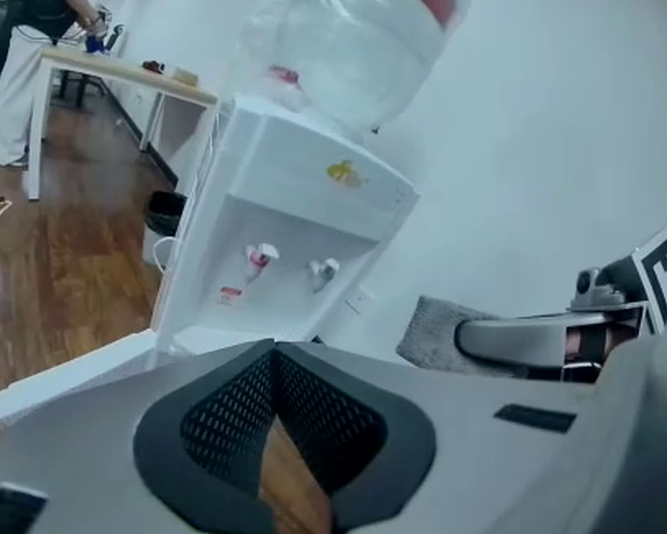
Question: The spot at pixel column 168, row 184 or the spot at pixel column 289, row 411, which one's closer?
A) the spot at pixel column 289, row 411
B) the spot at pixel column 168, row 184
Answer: A) the spot at pixel column 289, row 411

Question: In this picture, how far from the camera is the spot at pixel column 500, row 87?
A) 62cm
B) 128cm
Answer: A) 62cm

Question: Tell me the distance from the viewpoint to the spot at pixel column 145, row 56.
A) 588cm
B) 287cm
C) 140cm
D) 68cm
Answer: C) 140cm

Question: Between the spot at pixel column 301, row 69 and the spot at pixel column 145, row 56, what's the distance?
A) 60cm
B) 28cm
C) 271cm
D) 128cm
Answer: C) 271cm

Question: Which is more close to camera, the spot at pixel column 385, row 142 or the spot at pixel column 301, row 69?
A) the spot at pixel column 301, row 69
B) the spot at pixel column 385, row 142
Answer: A) the spot at pixel column 301, row 69

